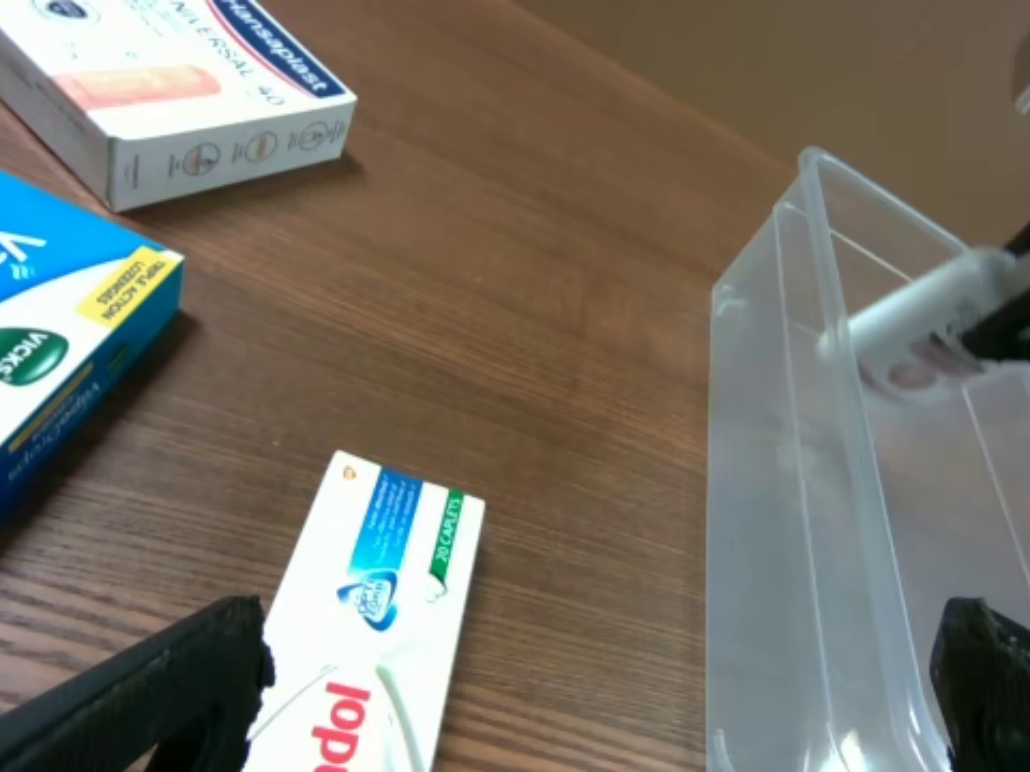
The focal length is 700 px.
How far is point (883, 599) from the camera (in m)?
0.189
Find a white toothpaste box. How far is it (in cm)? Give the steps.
Position in the image: (361, 625)
Opposite edges: (271, 607), (456, 645)
Size in the image = sqrt((456 - 271)^2 + (645 - 607)^2) = 189 px
Real size: about 5.0 cm
Distance from the camera = focal length * real size / size in the image = 700 * 5.0 / 189 = 18.5 cm
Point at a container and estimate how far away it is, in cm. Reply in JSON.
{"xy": [840, 543], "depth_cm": 21.6}
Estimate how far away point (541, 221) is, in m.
0.381
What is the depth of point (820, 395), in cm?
25.9
